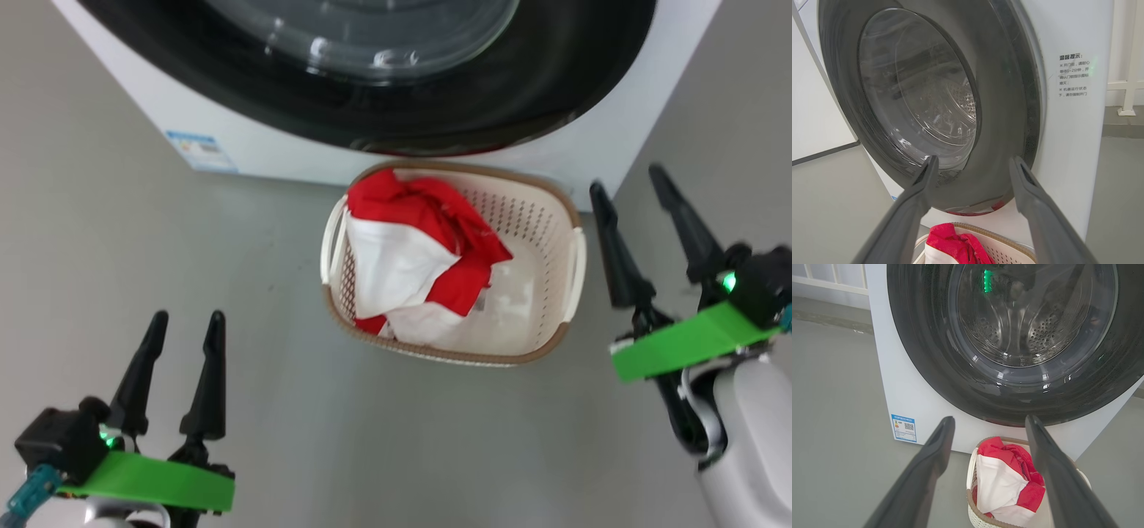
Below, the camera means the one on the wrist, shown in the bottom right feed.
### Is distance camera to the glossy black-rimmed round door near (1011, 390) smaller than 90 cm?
Yes

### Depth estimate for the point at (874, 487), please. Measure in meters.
About 0.465 m

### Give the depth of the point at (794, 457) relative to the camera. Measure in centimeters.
About 48.6 cm

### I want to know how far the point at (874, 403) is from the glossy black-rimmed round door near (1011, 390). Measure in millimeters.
About 515 mm

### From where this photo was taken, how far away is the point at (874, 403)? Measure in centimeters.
About 67.9 cm

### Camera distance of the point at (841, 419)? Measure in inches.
About 23.9 in

